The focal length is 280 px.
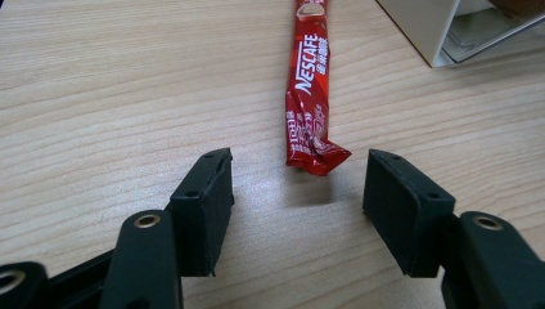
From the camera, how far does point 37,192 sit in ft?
0.36

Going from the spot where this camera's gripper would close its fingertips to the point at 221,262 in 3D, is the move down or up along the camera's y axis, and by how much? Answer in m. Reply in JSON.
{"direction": "down", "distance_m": 0.031}

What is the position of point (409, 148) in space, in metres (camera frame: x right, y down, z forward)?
(0.062, -0.003, 0.126)

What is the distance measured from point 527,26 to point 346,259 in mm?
119

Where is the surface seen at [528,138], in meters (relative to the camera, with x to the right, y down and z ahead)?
(0.120, -0.008, 0.130)

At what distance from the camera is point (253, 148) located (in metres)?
0.12

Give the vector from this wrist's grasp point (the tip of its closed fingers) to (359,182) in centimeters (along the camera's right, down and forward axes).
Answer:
(2.7, 0.4, 0.3)

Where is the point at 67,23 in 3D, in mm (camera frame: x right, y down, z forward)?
(-121, -77, 163)

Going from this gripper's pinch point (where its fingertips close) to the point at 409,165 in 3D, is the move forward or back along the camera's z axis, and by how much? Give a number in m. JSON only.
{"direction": "back", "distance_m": 0.032}

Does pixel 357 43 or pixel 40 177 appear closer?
pixel 40 177

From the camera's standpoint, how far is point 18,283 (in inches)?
1.98

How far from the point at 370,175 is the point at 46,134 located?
0.453ft

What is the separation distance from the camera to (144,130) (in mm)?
127

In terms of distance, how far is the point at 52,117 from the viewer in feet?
0.42

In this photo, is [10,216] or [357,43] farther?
[357,43]

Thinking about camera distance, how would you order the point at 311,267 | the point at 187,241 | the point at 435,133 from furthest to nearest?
the point at 435,133
the point at 311,267
the point at 187,241

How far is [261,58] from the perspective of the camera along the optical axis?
0.15 metres

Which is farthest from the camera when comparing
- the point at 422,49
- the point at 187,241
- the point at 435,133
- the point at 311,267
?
the point at 422,49

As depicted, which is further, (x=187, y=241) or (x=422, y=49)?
(x=422, y=49)

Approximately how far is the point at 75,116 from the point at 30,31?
7.6cm

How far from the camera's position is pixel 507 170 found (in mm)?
121

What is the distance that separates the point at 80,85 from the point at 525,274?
0.580 feet

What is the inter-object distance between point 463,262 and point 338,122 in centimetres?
8.2

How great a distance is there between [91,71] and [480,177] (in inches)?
7.58

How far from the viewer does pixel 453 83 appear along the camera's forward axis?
0.15 metres

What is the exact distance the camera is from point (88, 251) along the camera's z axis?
0.10 metres

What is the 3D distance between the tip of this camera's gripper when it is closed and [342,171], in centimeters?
2.1
